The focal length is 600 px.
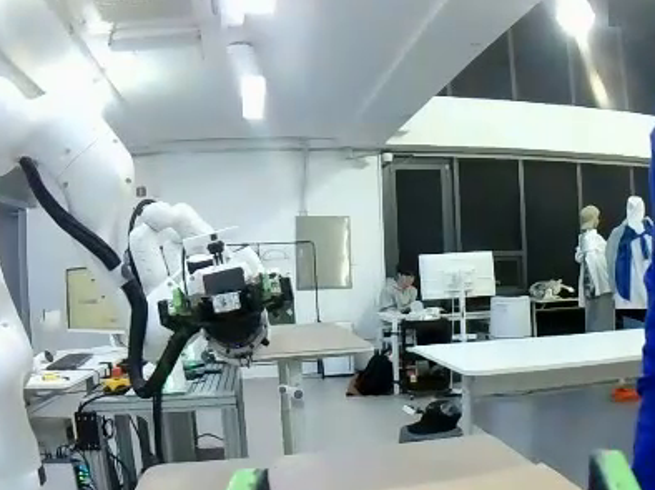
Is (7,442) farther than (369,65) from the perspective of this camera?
No

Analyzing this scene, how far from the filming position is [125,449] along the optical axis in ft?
7.99

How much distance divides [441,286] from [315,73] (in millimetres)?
1870

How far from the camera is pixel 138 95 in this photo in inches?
158.80

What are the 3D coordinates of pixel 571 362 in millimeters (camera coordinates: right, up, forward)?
(676, -325, 1558)

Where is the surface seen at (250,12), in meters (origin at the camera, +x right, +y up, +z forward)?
(-0.438, 1.254, 3.080)

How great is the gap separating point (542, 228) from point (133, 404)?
15.576 feet

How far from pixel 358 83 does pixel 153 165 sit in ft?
7.38

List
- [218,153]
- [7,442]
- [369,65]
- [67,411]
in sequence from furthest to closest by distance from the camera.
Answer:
[218,153] → [369,65] → [67,411] → [7,442]

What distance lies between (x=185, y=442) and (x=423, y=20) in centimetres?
259.6

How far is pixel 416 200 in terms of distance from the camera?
5661 mm

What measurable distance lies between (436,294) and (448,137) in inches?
71.92

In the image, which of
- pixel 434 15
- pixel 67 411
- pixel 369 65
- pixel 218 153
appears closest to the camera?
pixel 67 411

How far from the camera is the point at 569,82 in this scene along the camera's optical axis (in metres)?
5.75

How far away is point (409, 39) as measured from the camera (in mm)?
3575

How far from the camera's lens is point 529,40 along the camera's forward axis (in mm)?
5715

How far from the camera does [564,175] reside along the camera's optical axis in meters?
5.80

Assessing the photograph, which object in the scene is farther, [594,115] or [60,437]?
[594,115]

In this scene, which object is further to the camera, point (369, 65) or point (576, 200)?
point (576, 200)

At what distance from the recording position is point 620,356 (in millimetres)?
1560

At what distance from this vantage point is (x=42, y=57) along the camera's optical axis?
10.521 feet

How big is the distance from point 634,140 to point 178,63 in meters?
4.63

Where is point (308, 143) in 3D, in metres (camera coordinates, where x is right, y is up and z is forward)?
(-0.190, 0.954, 5.624)
